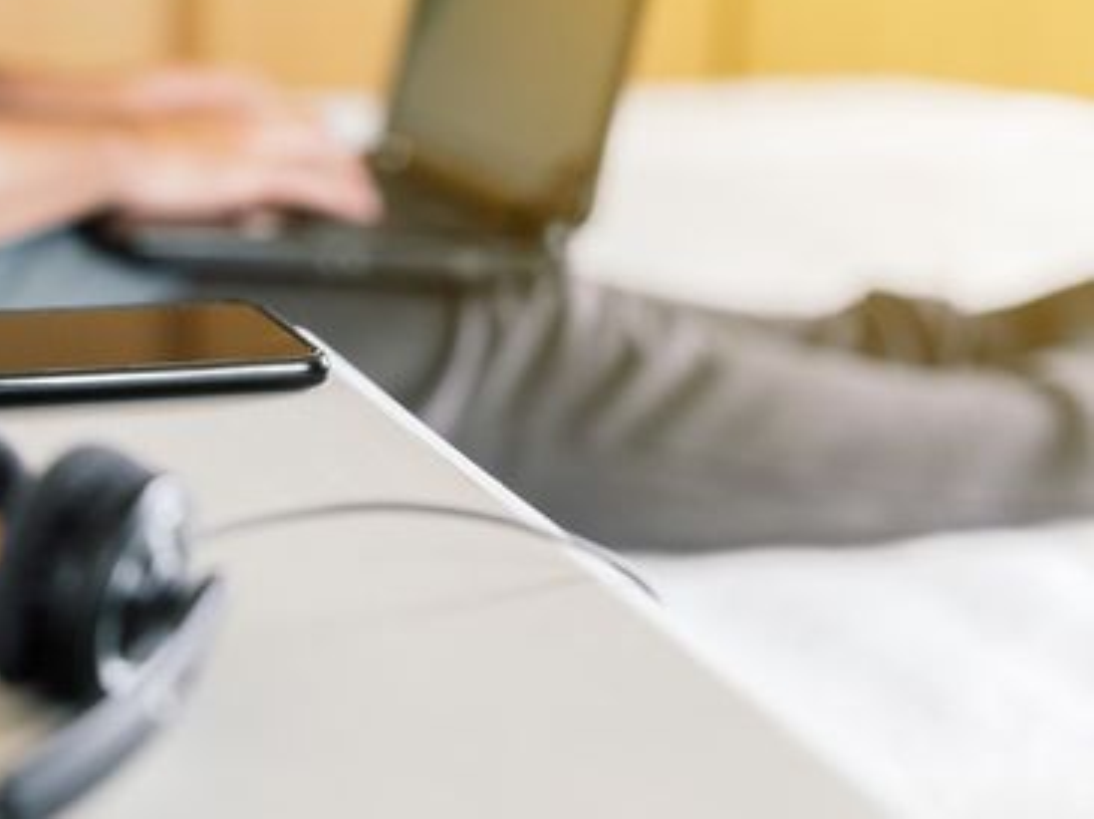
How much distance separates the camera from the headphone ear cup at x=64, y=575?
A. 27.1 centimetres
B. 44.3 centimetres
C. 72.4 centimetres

C

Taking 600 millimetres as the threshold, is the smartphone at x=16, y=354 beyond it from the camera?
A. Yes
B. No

A

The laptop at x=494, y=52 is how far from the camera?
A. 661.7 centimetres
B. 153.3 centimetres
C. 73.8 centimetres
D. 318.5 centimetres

B

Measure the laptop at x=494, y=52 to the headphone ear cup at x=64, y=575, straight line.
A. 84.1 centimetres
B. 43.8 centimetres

A

